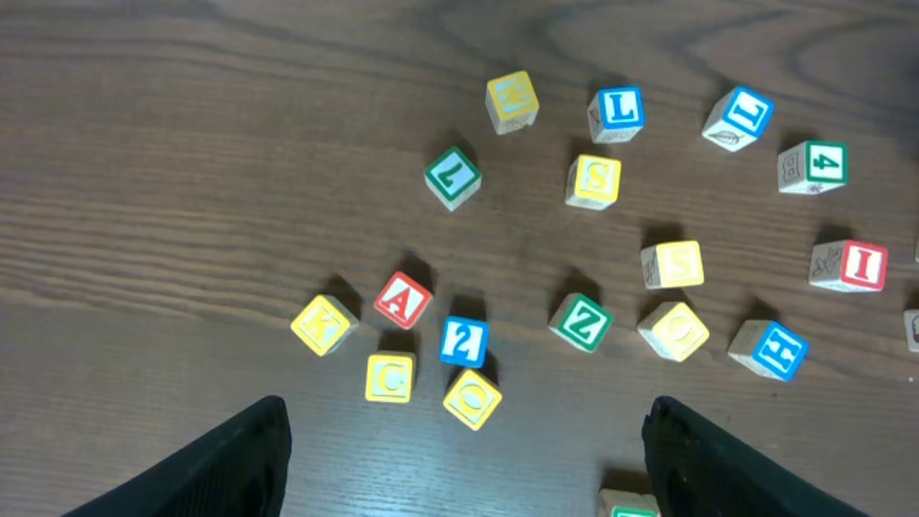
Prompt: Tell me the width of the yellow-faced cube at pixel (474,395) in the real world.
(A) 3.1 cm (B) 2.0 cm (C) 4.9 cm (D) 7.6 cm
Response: (A)

